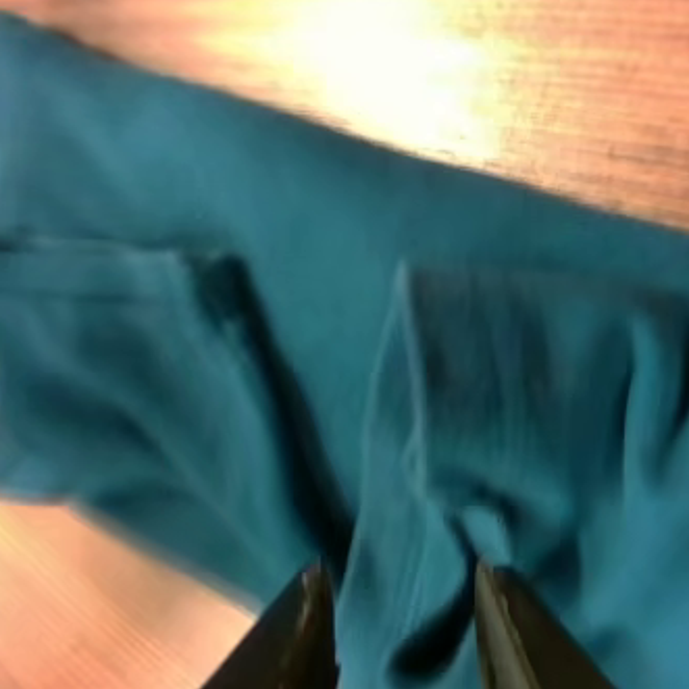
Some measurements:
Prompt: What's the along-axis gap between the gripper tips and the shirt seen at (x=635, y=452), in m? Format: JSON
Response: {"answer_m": 0.074}

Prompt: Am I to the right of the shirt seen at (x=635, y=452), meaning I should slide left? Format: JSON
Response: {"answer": false}

